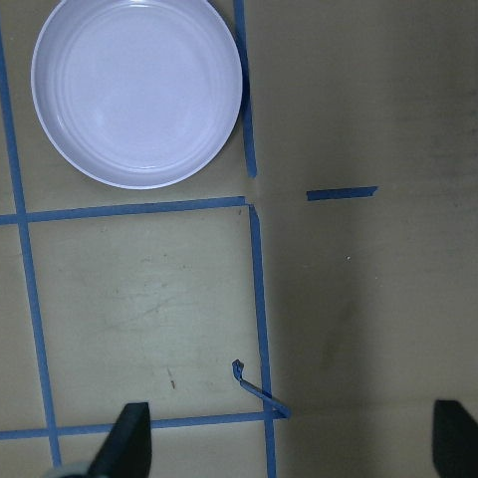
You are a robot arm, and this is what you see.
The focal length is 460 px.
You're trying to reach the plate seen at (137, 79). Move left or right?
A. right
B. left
B
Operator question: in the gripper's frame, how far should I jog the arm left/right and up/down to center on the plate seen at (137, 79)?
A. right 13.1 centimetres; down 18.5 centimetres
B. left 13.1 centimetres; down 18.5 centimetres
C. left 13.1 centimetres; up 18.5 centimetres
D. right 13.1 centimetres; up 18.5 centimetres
C
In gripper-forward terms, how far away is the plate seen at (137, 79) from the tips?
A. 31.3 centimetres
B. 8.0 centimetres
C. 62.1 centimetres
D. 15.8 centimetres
A
